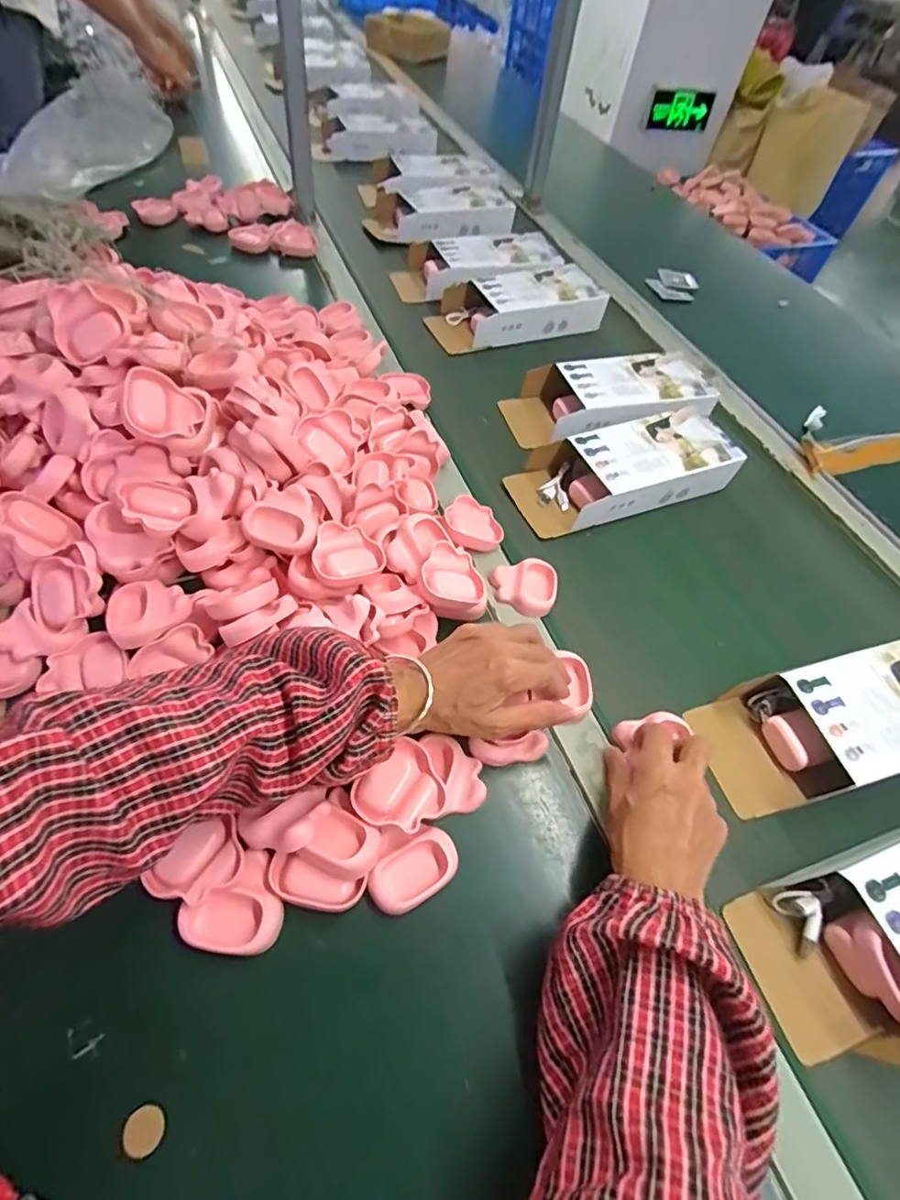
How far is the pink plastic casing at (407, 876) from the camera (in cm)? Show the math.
Edges: (373, 903), (452, 841)
True size ≈ 7.0 cm
Size in the image = √((452 - 373)² + (903 - 841)²) = 100 px
Focal length ≈ 560 px
Distance from the camera = focal length × true size / size in the image = 560 × 7.0 / 100 = 39.2 cm
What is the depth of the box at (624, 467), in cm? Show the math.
Edges: (512, 502), (730, 439)
True size ≈ 25.1 cm
Size in the image = √((730 - 512)² + (502 - 439)²) = 227 px
Distance from the camera = focal length × true size / size in the image = 560 × 25.1 / 227 = 61.9 cm
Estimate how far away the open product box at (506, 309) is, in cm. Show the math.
Edges: (424, 324), (607, 293)
True size ≈ 26.3 cm
Size in the image = √((607 - 424)² + (324 - 293)²) = 186 px
Distance from the camera = focal length × true size / size in the image = 560 × 26.3 / 186 = 79.2 cm
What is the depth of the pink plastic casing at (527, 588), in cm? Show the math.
Edges: (488, 579), (557, 579)
True size ≈ 6.7 cm
Size in the image = 557 - 488 = 69 px
Distance from the camera = focal length × true size / size in the image = 560 × 6.7 / 69 = 54.4 cm
